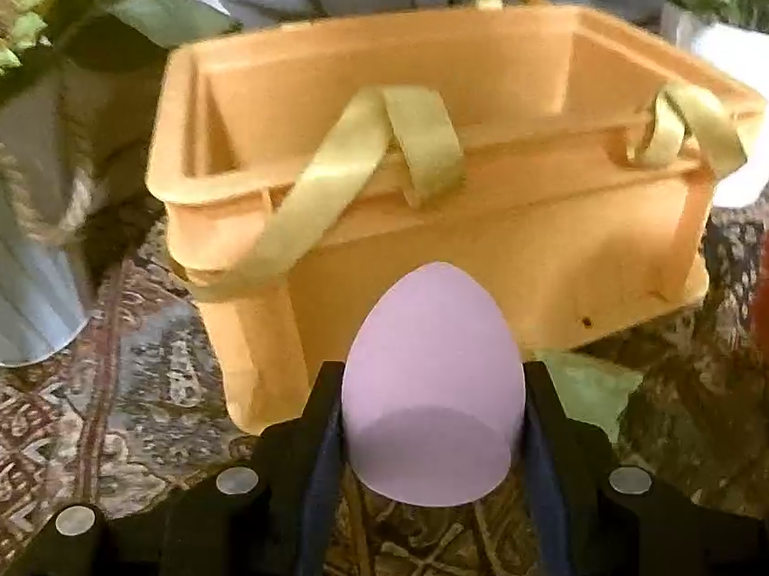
Grasp planning: width of the pink egg-shaped sponge at (436,366)? Tell me briefly.
34 millimetres or so.
Between the orange crate at (586,244) and the pink egg-shaped sponge at (436,366), which is nearer the lens? Tell me briefly.
The pink egg-shaped sponge is nearer the lens.
How long do you think the pink egg-shaped sponge at (436,366) is? Tell me briefly.
It comes to about 50 millimetres.
